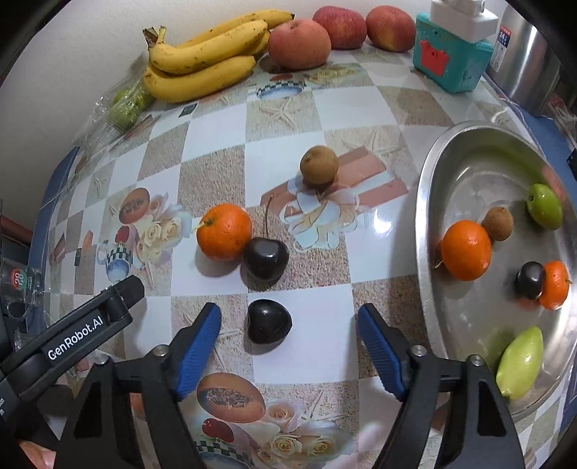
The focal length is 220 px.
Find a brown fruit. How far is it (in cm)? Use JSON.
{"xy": [320, 167], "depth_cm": 13.0}
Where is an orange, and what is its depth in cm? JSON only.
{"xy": [224, 231], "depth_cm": 12.4}
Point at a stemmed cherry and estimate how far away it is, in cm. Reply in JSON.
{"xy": [265, 259], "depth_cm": 12.5}
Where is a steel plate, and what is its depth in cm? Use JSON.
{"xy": [429, 173], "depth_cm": 10.4}
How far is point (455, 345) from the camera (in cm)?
10.0
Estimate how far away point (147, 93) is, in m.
0.224
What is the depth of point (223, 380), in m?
0.128
